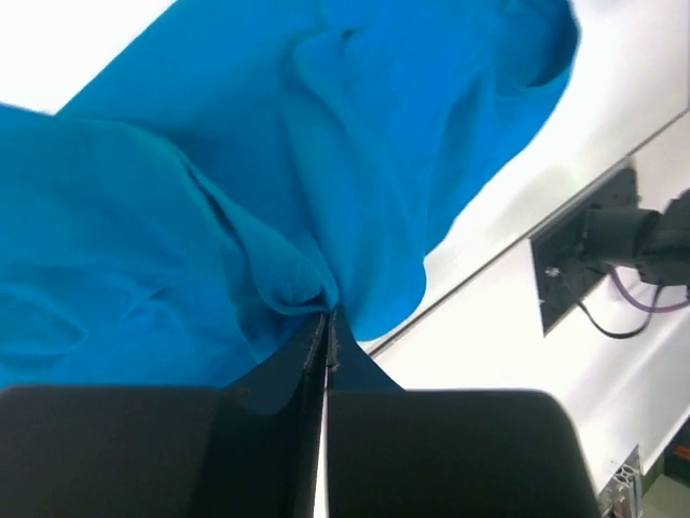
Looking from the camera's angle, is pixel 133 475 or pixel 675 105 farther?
pixel 675 105

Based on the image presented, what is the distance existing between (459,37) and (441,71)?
0.028m

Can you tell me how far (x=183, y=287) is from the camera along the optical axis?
0.247 metres

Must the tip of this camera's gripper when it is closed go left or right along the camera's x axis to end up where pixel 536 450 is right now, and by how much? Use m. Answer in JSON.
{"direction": "right", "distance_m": 0.020}

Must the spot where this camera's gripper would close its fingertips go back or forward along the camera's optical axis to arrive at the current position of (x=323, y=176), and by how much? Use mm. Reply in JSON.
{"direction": "forward", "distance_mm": 114}

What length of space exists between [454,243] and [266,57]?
0.216 metres

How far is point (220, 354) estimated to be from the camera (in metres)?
0.272

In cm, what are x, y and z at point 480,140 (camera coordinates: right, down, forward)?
(10.3, -9.3, 32.2)

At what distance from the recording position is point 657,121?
520mm

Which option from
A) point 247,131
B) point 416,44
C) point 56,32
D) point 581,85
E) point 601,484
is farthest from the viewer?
point 601,484

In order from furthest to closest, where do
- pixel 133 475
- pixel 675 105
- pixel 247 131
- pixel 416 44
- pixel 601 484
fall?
pixel 601 484, pixel 675 105, pixel 416 44, pixel 247 131, pixel 133 475

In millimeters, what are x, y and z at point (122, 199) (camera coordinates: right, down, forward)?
(-117, -33, 220)

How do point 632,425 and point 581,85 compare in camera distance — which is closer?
point 581,85

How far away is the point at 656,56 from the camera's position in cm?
48.8

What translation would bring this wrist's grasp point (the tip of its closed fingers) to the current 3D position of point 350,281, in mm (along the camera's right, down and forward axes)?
(10, -5, 115)

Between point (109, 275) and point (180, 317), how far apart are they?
0.047 m

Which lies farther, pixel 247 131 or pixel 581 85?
pixel 581 85

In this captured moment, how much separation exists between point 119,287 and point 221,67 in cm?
13.5

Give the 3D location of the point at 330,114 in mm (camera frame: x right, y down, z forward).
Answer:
(-9, -93, 266)

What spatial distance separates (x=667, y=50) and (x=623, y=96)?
101 mm

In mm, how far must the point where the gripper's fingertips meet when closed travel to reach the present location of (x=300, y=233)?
125

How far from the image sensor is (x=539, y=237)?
43.4 cm

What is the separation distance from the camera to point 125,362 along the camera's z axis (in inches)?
9.66

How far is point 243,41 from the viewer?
239 millimetres

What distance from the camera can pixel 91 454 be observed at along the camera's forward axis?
0.031 metres

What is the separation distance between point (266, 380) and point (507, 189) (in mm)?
369

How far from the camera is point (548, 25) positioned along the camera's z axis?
0.344 metres
